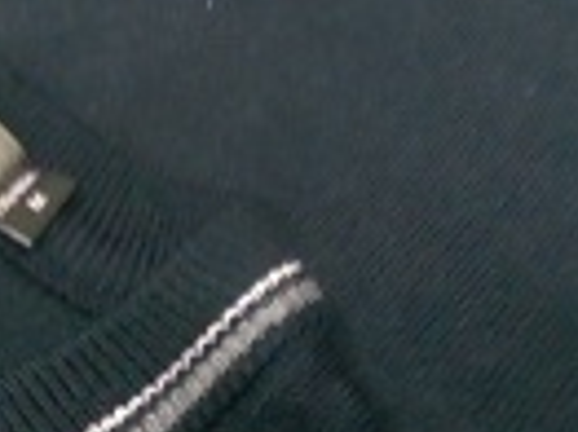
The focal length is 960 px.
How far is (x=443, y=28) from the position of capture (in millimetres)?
200

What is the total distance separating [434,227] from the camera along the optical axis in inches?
6.93

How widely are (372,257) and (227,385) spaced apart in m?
0.036

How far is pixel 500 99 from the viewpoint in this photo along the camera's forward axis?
0.625ft

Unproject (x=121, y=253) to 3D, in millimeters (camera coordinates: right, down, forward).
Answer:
(-30, 6, 173)

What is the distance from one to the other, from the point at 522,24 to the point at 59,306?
10.9 cm

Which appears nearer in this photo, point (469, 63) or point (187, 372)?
point (187, 372)

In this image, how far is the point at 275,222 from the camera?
17.6 cm

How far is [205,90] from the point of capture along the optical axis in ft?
0.637

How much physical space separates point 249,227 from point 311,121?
2.8 centimetres

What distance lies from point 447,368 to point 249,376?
1.27 inches

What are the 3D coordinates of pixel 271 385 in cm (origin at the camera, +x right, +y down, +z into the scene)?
(-0.3, 2.7, 15.7)

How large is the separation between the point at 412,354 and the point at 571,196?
1.72 inches

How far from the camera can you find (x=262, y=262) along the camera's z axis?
0.170 meters

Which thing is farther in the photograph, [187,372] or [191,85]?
[191,85]

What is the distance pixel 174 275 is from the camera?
167 mm

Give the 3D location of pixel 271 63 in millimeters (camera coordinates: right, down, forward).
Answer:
(-4, -32, 198)

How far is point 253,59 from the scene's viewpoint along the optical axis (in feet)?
0.652

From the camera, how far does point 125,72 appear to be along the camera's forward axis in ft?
0.649

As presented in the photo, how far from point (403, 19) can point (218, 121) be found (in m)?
0.046
